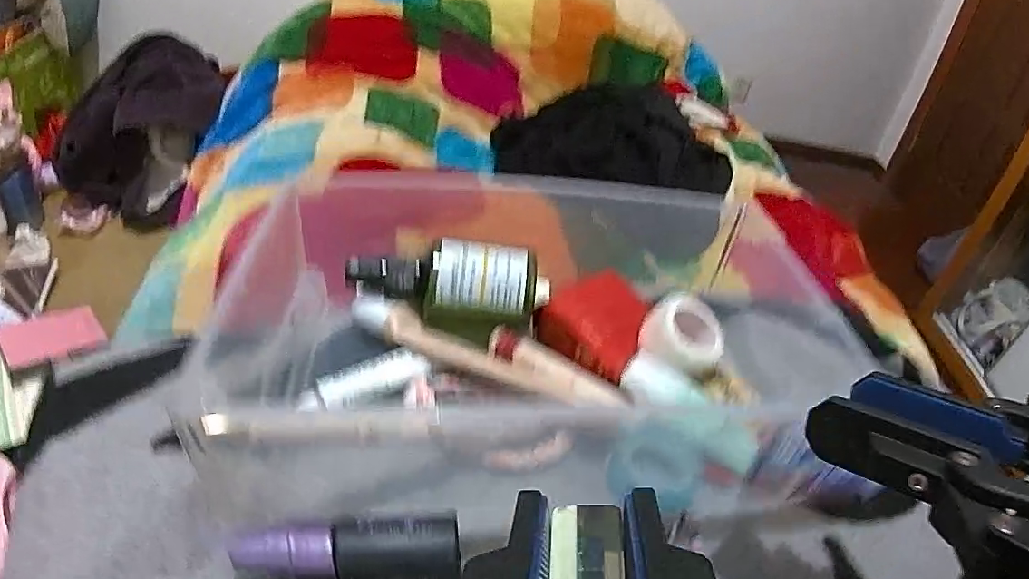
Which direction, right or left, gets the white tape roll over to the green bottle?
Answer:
left
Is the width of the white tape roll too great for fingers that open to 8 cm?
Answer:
No.
